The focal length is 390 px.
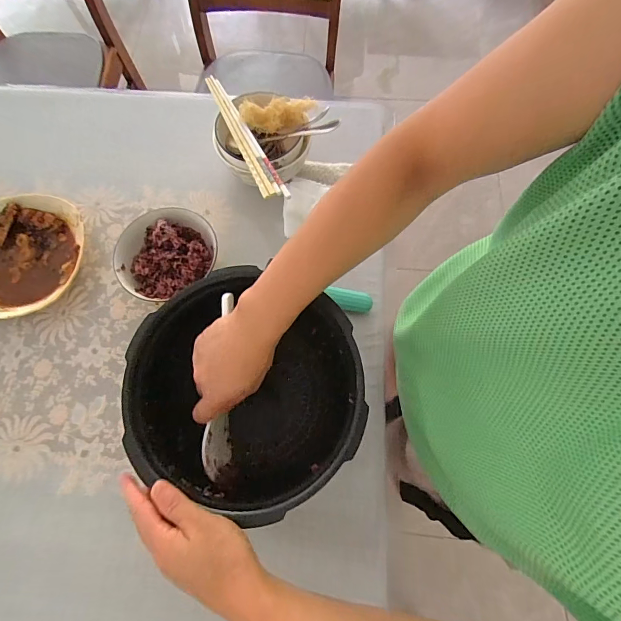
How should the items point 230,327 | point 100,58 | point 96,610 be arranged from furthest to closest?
1. point 100,58
2. point 96,610
3. point 230,327

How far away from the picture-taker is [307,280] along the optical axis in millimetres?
341

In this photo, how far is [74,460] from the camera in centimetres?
49.2

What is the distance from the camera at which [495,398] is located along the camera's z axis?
0.295 meters

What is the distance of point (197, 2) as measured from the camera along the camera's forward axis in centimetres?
98.8

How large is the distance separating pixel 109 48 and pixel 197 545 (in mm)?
1434

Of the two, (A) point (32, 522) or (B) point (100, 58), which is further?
(B) point (100, 58)

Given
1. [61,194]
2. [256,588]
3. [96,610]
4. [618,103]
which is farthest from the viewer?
[61,194]

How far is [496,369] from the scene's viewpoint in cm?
29.1

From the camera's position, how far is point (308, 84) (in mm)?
1217

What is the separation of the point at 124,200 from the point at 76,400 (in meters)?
0.308

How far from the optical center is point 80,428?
1.652 ft

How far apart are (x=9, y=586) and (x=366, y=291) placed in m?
0.550

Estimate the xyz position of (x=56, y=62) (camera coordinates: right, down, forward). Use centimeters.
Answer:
(-81.1, -79.5, 112.1)

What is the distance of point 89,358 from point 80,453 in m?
0.120

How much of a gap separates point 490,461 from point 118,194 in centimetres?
61.1

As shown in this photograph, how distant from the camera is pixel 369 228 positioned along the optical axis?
0.318 meters

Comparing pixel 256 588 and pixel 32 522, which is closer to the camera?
pixel 256 588

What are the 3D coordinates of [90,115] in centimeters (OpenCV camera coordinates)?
(-39.7, -35.2, 64.5)

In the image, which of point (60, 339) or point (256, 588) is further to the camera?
point (60, 339)

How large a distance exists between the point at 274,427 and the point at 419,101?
1.713 m

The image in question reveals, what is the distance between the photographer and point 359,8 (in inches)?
70.49

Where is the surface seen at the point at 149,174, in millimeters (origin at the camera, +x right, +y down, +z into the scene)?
(-268, -228, 610)
